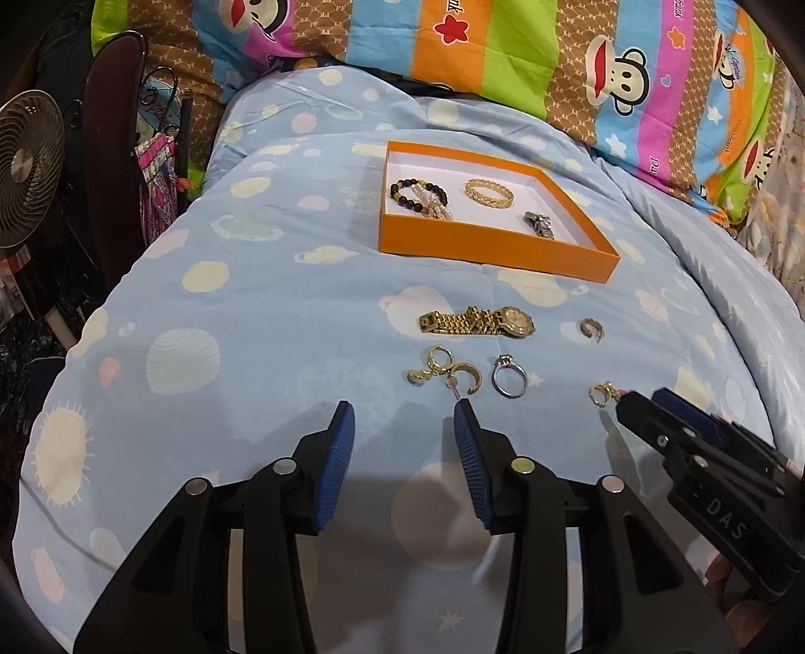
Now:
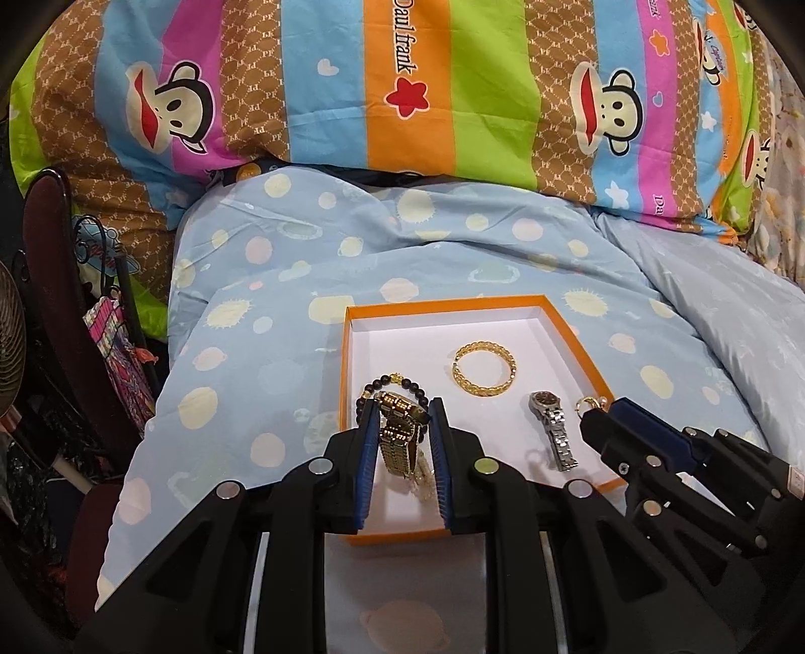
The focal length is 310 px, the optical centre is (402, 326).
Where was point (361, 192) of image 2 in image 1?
[400, 92]
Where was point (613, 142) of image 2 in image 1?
[618, 102]
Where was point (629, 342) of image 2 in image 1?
[608, 224]
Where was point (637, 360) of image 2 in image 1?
[614, 234]
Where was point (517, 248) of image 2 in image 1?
[523, 148]
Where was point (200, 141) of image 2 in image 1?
[271, 33]
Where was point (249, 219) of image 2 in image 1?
[300, 97]
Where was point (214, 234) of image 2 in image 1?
[265, 107]
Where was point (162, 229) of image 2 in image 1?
[216, 100]
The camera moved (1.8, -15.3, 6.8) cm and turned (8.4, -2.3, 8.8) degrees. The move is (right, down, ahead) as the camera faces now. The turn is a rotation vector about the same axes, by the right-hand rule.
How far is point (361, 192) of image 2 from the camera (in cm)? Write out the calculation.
In image 1: (400, 92)
Lens distortion: too large to triangulate
Depth ~ 44.7 cm
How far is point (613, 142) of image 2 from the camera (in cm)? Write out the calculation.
In image 1: (618, 102)
Lens distortion: too large to triangulate
Depth ~ 41.3 cm
